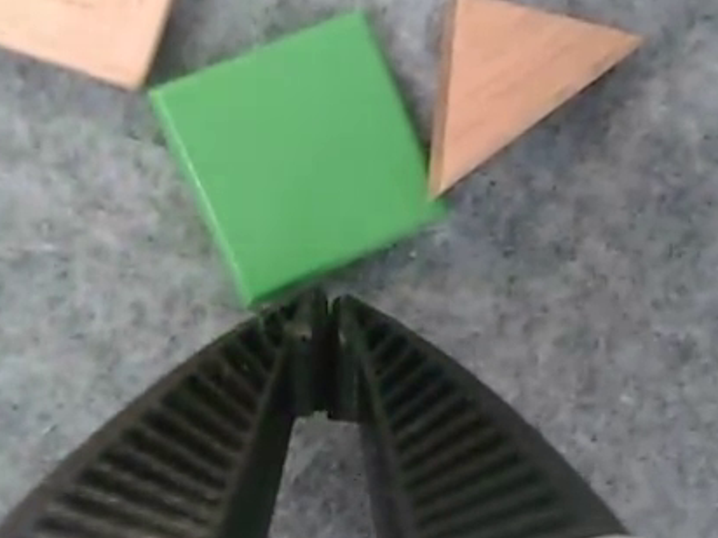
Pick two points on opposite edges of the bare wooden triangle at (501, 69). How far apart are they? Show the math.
Real size ≈ 2.4 cm
Endpoints: (452, 1), (539, 120)
Size in the image = sqrt((539 - 452)^2 + (120 - 1)^2) = 147 px
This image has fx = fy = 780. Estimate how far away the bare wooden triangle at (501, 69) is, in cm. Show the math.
Depth = focal length * real size / size in the image = 780 * 2.4 / 147 = 12.7 cm
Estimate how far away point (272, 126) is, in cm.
11.8
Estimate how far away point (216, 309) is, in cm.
12.6
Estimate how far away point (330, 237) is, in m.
0.120
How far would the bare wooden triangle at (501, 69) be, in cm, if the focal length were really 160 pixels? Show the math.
Depth = focal length * real size / size in the image = 160 * 2.4 / 147 = 2.6 cm
